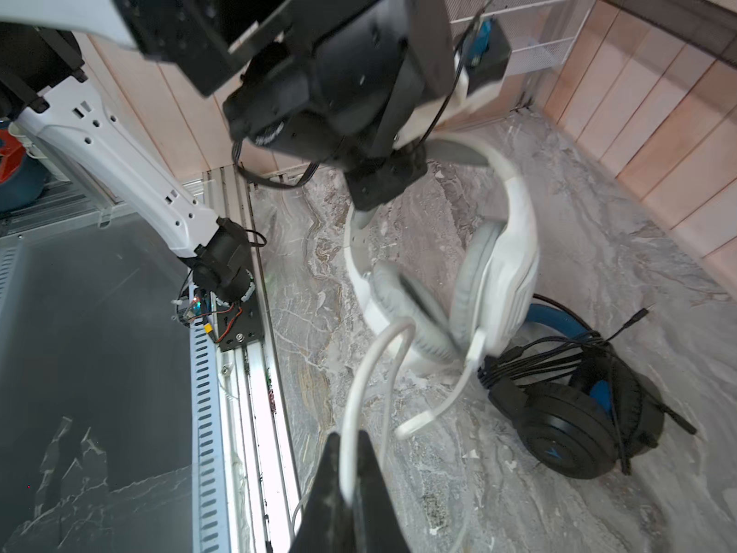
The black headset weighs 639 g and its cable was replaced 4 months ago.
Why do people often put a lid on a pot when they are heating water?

A lid traps heat and steam, so the water boils faster and uses less energy.

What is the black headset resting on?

The black headset is lying on a grey marbled surface.

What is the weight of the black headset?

639 g

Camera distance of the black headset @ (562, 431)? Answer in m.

0.347

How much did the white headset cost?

Can't tell from the photo.

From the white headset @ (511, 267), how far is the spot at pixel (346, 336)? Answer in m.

0.299

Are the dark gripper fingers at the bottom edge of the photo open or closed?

The gripper fingers look closed, with their tips close together.

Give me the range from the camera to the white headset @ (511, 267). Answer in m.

0.248

